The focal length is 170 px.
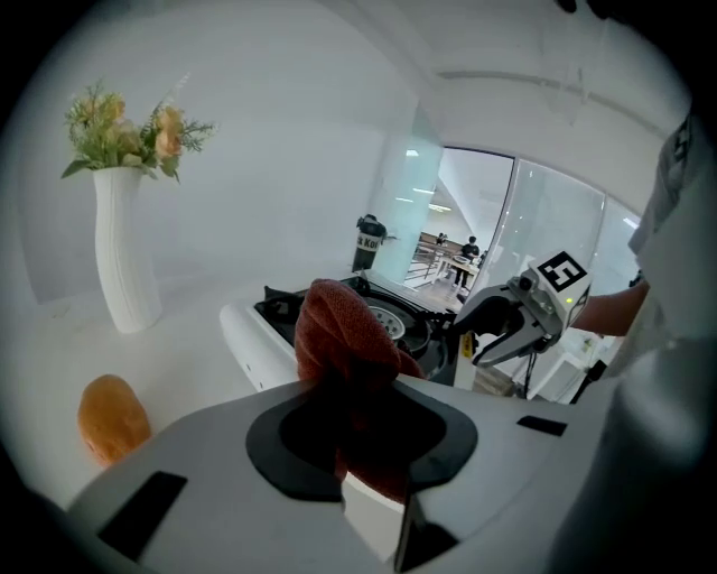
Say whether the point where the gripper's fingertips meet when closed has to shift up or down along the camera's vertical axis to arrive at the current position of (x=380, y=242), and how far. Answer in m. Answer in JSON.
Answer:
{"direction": "up", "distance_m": 0.215}

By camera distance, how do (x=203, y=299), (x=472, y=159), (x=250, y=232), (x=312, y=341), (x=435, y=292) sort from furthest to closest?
1. (x=435, y=292)
2. (x=472, y=159)
3. (x=250, y=232)
4. (x=203, y=299)
5. (x=312, y=341)

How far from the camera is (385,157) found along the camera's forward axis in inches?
45.78

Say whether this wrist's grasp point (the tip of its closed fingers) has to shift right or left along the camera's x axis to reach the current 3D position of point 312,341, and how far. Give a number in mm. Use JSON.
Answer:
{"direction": "left", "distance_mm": 35}

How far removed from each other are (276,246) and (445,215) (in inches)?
161.69

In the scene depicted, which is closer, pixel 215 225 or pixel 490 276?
pixel 215 225

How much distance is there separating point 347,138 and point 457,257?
3.688 m

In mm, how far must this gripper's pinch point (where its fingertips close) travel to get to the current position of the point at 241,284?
415

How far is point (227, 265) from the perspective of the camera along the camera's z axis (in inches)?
30.35

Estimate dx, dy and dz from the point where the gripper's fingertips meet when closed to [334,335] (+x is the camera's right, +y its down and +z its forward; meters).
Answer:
(-0.021, -0.026, -0.014)

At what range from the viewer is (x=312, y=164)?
83.4 cm

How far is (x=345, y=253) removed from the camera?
4.501 ft

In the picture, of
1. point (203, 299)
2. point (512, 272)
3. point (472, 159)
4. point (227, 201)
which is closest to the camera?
point (203, 299)

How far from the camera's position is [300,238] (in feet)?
3.362

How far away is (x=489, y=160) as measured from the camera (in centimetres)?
148.0

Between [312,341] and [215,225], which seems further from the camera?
[215,225]

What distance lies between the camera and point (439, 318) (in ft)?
0.791

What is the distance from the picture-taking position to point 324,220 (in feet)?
3.558

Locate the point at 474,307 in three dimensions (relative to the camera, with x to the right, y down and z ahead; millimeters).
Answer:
(170, 27, 215)

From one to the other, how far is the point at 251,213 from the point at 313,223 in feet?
1.280

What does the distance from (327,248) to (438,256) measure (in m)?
3.387

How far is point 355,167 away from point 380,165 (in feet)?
0.882

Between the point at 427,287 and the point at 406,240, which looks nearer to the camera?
the point at 406,240

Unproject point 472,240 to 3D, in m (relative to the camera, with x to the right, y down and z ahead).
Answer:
(2.718, -1.151, 3.458)

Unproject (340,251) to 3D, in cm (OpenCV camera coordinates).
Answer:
(-13.2, -29.8, 131.5)

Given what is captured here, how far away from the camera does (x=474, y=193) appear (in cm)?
238.3

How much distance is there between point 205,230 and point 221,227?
0.078 m
